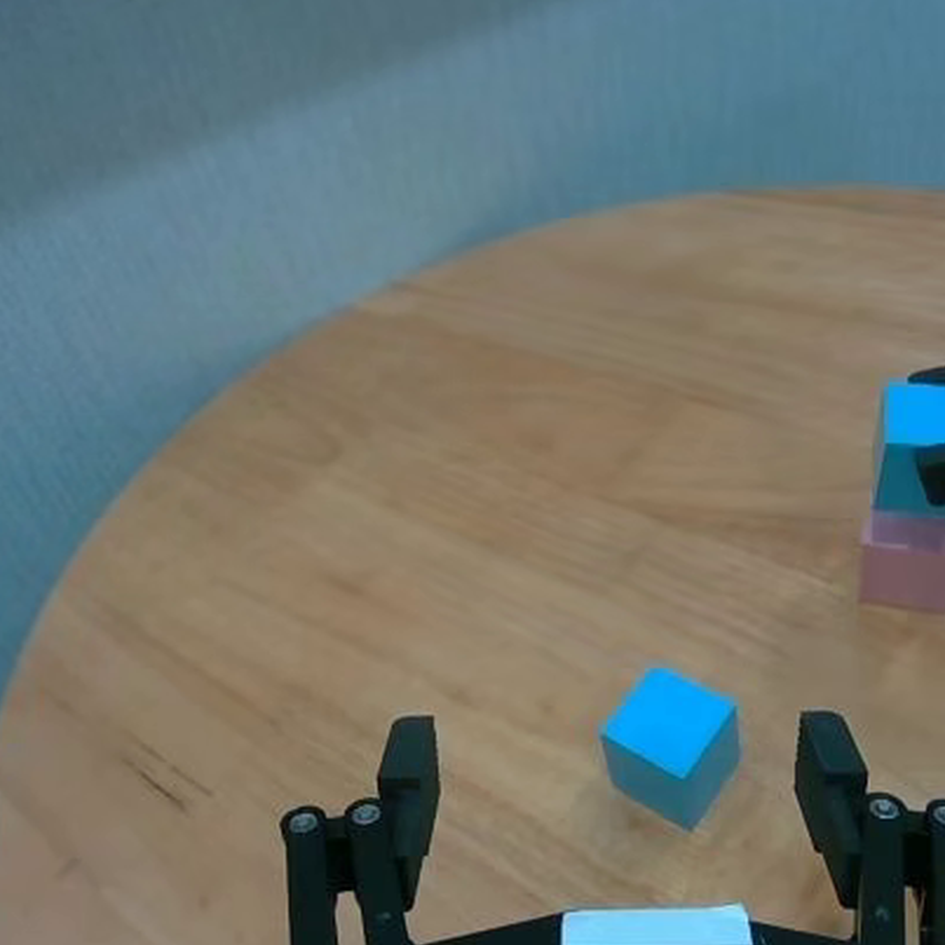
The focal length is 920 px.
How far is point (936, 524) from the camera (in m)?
0.307
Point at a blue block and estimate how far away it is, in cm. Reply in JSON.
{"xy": [671, 744], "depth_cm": 26.5}
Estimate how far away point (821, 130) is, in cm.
76.7
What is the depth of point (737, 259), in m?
0.519
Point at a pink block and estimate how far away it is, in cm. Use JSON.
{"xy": [910, 552], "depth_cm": 30.4}
